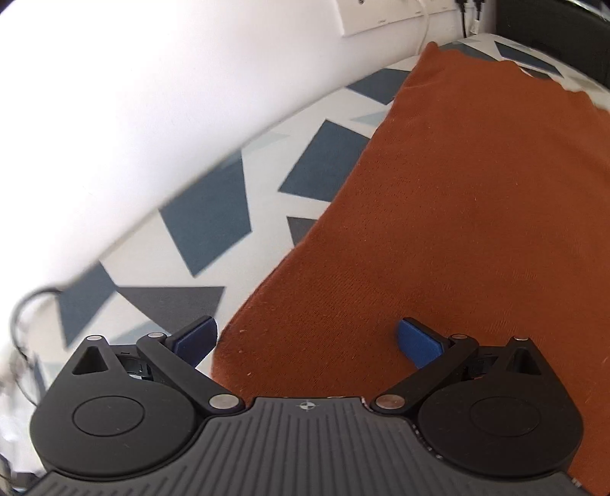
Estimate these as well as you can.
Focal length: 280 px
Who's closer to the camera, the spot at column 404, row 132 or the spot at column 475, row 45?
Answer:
The spot at column 404, row 132
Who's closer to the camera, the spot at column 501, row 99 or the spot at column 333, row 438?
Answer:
The spot at column 333, row 438
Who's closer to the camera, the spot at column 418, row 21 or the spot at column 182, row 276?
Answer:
The spot at column 182, row 276
